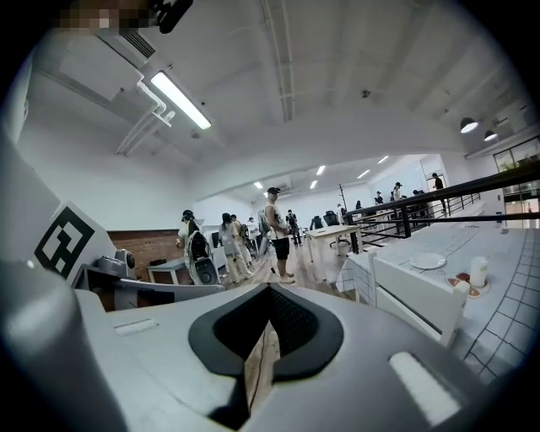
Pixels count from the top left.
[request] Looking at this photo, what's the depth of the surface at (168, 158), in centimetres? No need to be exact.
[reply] approx. 241 cm
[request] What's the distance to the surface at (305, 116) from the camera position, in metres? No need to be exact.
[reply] approx. 2.43 m
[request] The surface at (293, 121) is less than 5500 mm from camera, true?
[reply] yep
